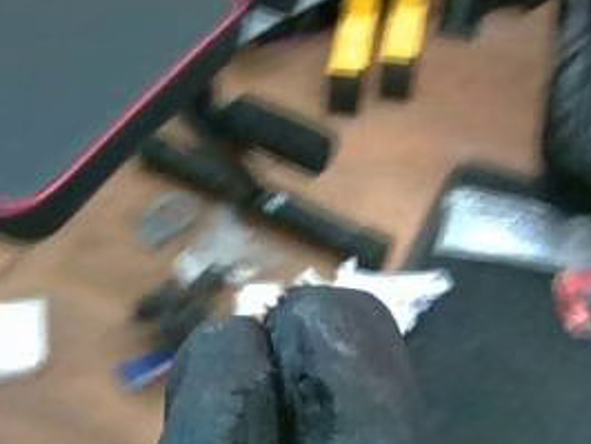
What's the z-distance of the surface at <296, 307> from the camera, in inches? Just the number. 3.5
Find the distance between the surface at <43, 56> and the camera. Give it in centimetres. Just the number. 60.0
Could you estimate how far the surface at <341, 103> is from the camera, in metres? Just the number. 1.222
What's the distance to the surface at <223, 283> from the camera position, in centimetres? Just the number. 101.2
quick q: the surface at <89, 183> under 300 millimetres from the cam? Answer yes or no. no
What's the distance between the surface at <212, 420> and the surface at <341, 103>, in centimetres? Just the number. 116.3
